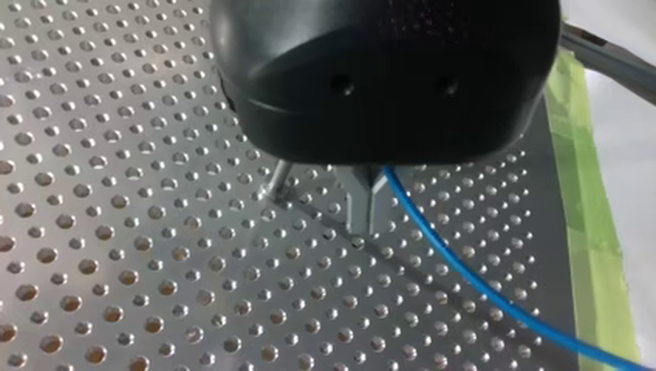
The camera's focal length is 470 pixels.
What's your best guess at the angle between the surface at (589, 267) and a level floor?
Approx. 1°
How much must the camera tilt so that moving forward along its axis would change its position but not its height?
Approx. 53°
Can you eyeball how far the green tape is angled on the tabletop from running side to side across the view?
Approx. 80°
